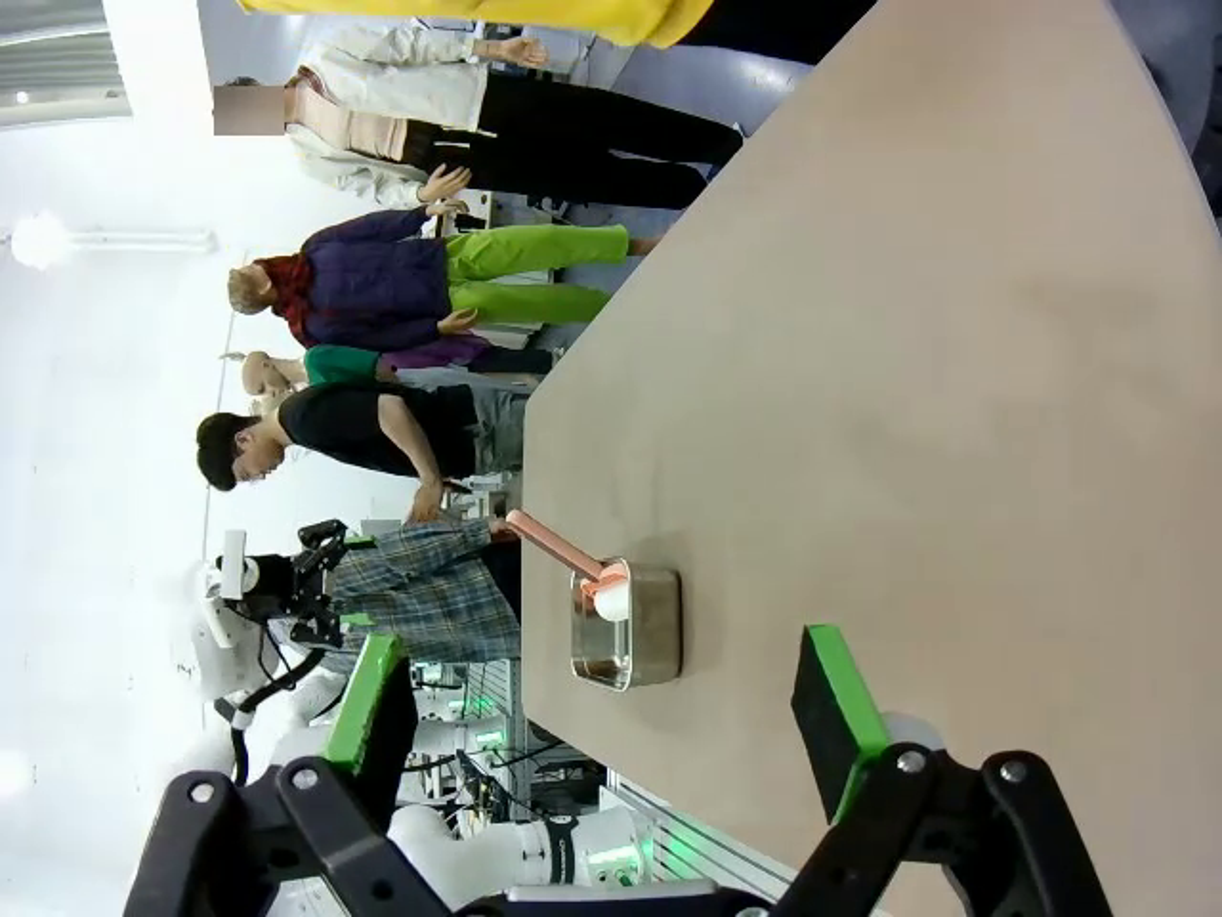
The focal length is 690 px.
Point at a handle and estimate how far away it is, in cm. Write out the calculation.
Location: (527, 526)
Edge pixels: (508, 514), (599, 574)
Size in the image = √((599 - 508)² + (574 - 514)²) = 109 px
Real size ≈ 10.7 cm
Depth = focal length · real size / size in the image = 690 · 10.7 / 109 = 67.7 cm
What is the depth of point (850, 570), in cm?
41.8
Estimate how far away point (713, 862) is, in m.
0.796
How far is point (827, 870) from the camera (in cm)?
8.6
